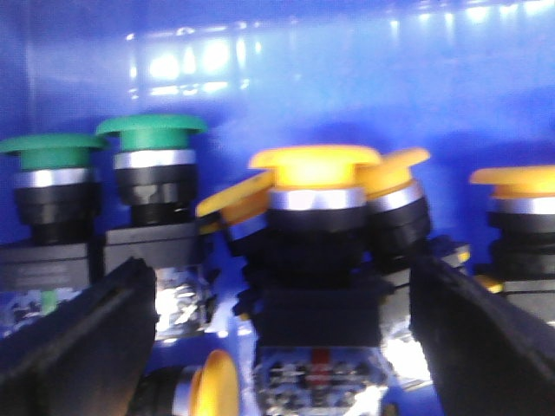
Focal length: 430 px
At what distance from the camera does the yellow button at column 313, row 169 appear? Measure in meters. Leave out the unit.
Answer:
0.12
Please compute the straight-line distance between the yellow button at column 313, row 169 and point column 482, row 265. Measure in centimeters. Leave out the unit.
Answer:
9
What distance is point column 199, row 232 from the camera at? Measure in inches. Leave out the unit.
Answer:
6
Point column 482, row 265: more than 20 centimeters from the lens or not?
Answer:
no
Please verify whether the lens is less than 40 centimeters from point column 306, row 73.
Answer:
yes
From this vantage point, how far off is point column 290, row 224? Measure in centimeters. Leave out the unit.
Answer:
12
